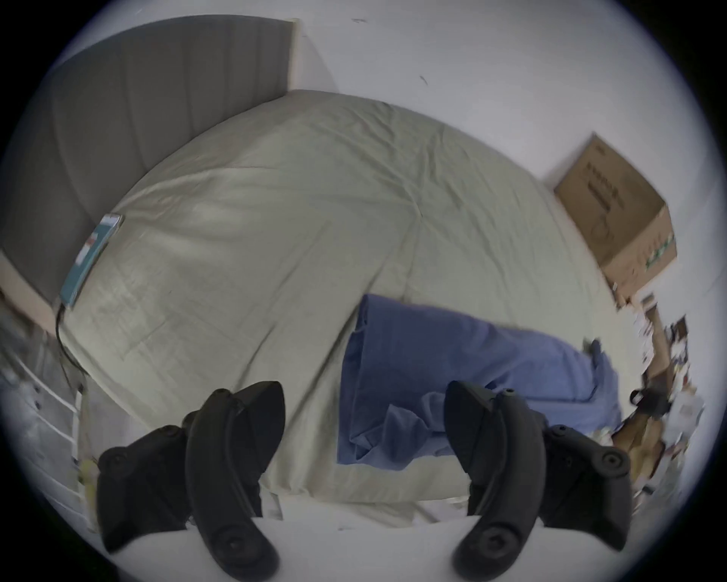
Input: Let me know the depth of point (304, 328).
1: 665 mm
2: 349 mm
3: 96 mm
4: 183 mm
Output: 4: 183 mm
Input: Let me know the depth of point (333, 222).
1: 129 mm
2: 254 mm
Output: 2: 254 mm
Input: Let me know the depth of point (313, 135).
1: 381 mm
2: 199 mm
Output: 1: 381 mm
